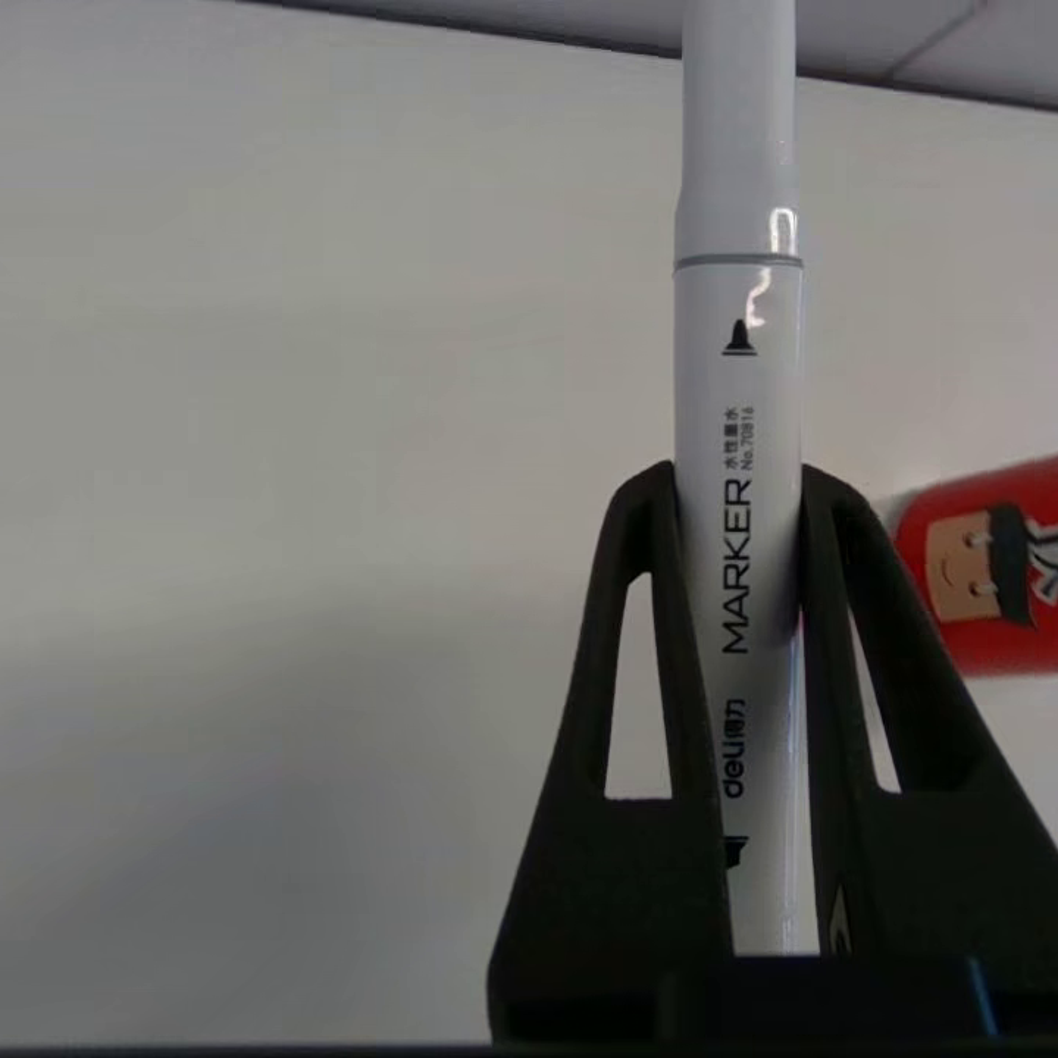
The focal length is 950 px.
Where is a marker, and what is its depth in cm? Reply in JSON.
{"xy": [739, 203], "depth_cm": 11.0}
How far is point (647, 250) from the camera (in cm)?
25.2
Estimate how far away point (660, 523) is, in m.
0.113
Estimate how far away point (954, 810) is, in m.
0.078
